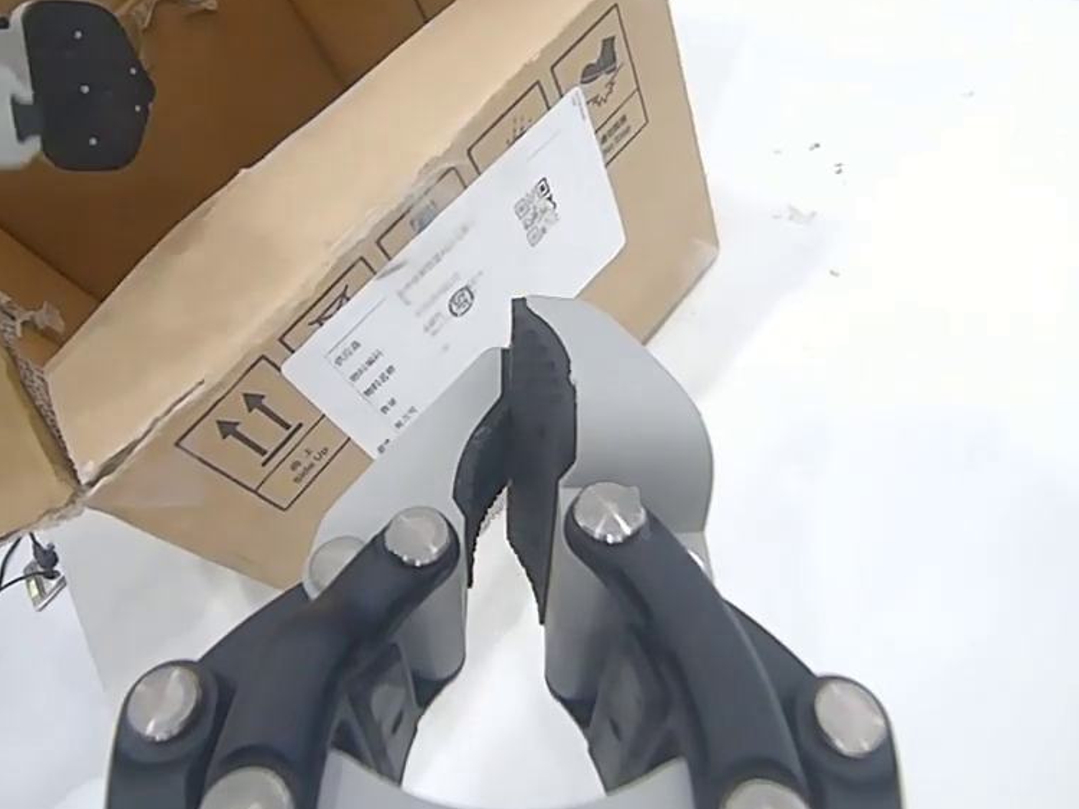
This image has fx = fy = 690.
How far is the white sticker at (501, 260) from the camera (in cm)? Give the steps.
Actual size ≈ 12.5 cm
Edge pixels: (333, 418), (604, 164)
Size in the image = √((604 - 333)² + (418 - 164)²) = 371 px
Depth = focal length × actual size / size in the image = 690 × 12.5 / 371 = 23.2 cm
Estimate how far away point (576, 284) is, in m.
0.260
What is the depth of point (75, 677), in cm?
108.4
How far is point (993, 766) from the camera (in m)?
0.201
